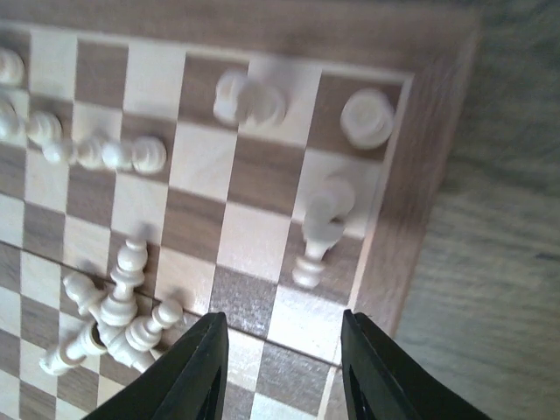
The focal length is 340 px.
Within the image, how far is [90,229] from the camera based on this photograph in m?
0.18

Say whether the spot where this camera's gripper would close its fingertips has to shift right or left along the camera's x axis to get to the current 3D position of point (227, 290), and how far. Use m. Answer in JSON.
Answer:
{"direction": "left", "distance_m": 0.025}

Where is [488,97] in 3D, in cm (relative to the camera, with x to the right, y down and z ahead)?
(8.5, -4.6, 13.7)

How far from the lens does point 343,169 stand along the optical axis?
13.5 cm

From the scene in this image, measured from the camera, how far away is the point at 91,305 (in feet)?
0.56

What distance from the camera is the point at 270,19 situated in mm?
135

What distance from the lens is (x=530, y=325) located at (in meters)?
0.14

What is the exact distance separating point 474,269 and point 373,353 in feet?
0.34

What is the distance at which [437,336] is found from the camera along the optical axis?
15.7cm

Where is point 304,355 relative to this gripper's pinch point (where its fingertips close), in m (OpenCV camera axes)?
(0.010, 0.030, 0.056)

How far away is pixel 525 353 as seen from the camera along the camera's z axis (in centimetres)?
14.7

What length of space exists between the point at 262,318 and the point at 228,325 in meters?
0.02

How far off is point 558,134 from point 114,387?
24.8cm

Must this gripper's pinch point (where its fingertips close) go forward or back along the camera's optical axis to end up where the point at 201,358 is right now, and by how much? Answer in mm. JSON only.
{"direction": "back", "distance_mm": 22}

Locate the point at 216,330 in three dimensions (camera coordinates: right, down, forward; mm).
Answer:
(-16, 30, 86)

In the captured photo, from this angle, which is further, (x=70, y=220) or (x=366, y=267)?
(x=70, y=220)

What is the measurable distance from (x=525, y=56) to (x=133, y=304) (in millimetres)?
201

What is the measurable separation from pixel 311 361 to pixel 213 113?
0.12 metres

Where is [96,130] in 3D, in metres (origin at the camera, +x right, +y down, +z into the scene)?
(-0.091, -0.039, 0.169)

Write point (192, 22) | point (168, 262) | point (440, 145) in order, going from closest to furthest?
1. point (440, 145)
2. point (192, 22)
3. point (168, 262)

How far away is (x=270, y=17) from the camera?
0.443ft

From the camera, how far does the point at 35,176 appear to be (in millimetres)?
186

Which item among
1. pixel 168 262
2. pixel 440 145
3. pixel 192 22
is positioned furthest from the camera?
pixel 168 262

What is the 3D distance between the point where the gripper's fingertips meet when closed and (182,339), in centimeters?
3.1

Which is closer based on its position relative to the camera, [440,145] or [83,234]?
[440,145]

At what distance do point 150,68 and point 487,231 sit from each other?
0.542 ft
